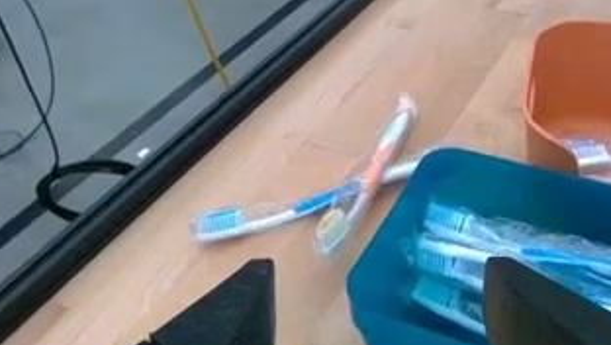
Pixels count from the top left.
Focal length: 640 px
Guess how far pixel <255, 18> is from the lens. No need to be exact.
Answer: 263 cm or so.
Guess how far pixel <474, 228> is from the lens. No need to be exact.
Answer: 33 cm or so.
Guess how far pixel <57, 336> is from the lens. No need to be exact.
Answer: 37 cm or so.
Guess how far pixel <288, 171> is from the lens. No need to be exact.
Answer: 47 cm or so.
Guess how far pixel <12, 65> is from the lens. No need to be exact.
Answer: 253 cm or so.
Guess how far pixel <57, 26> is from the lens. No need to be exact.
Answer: 277 cm or so.
